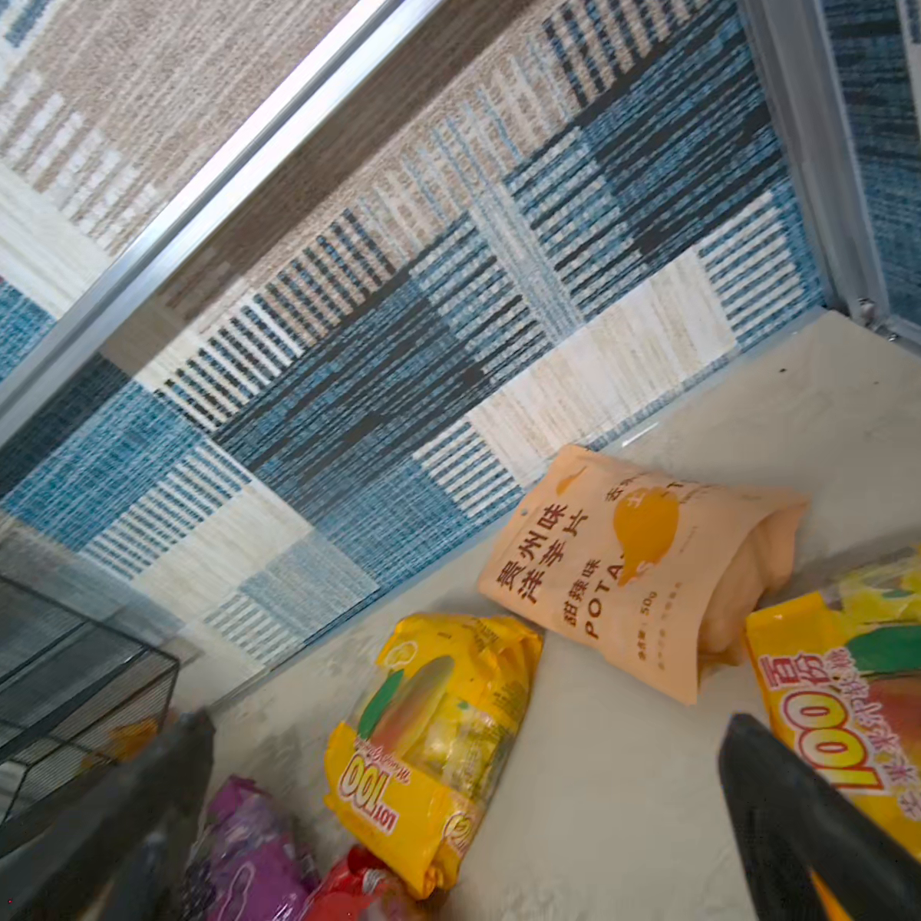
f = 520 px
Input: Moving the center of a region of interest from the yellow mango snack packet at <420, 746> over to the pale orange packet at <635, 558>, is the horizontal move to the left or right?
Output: right
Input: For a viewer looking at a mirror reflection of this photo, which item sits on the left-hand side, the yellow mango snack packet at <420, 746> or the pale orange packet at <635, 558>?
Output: the pale orange packet
